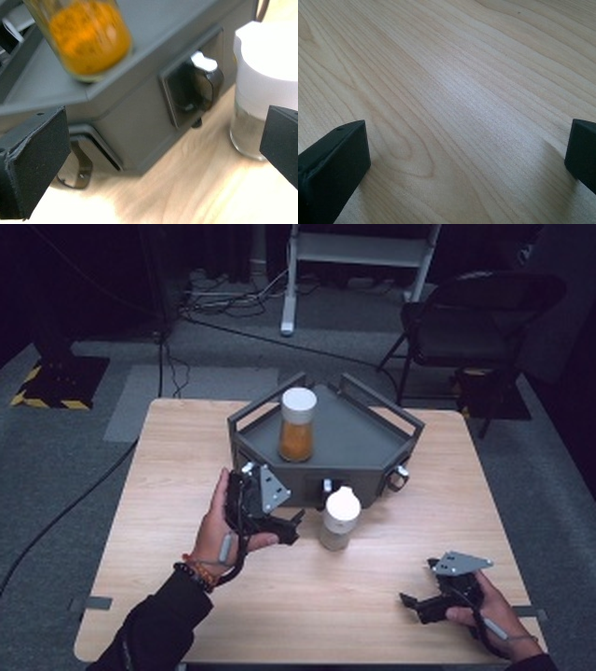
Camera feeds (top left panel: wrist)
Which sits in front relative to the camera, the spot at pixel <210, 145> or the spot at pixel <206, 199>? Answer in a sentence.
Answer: Comparing the spot at pixel <210, 145> and the spot at pixel <206, 199>, the smaller distance from the camera belongs to the spot at pixel <206, 199>.
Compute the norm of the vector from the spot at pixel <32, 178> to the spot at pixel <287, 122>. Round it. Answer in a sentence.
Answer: A straight line from the spot at pixel <32, 178> to the spot at pixel <287, 122> would be 9 cm long.
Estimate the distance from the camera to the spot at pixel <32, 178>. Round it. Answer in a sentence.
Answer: The spot at pixel <32, 178> has a depth from the camera of 6 cm.
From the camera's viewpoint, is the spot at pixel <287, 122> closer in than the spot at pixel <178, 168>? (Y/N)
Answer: Y
